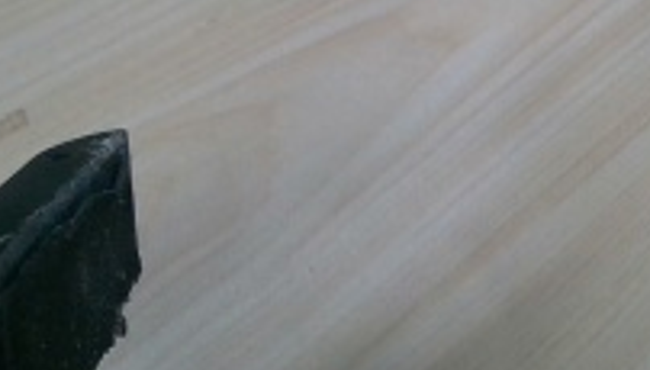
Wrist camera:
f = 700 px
Question: I need the actual distance from the point at (82, 162) to the point at (265, 114), not the on-screen one. Measure in centimetres.
Answer: 9.4 cm.

Question: What's the z-distance of the point at (567, 120) from the camera, in centimetres?
Answer: 17.4 cm.

Question: Out of the point at (625, 62) and the point at (82, 162), which one is the farther away?
Answer: The point at (625, 62).

Question: How far is the point at (410, 262) from where the picture was taken, in centimetres?
Answer: 15.8 cm.

Question: What is the depth value of the point at (168, 242), in centimetres?
Answer: 16.1 cm.

